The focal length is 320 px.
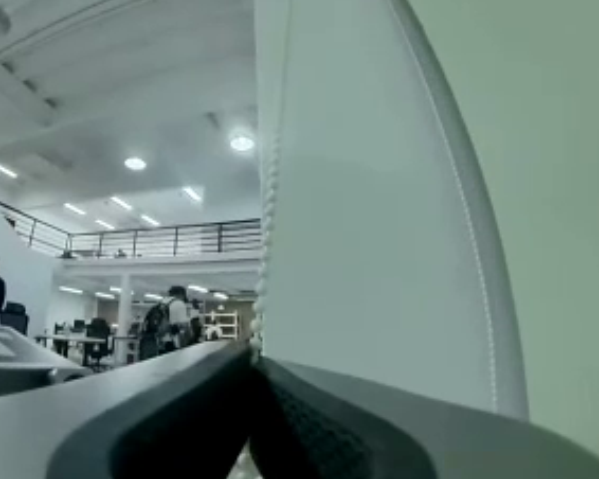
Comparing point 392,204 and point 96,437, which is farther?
point 392,204

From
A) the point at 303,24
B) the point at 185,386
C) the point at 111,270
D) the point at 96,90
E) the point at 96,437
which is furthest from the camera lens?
the point at 111,270

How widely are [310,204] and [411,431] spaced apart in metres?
0.251

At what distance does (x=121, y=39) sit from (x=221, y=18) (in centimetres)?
57.9

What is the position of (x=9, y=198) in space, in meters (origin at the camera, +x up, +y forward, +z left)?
(0.448, 3.245, 3.874)

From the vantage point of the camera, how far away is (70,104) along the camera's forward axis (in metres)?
1.749

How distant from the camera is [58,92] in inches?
64.84

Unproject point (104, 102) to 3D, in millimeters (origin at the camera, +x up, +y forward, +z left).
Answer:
(877, 1722, 1262)

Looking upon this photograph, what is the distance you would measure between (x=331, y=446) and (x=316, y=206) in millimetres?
246

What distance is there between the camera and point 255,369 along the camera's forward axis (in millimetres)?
101

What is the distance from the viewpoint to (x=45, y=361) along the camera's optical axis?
0.437 feet

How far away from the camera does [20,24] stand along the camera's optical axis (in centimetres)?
108.5

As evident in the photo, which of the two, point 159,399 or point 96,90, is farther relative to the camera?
point 96,90

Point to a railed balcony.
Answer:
(138, 234)

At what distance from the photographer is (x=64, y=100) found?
68.49 inches

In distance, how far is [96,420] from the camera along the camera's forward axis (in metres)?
0.062

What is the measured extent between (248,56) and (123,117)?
891 mm

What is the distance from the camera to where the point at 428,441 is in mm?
69
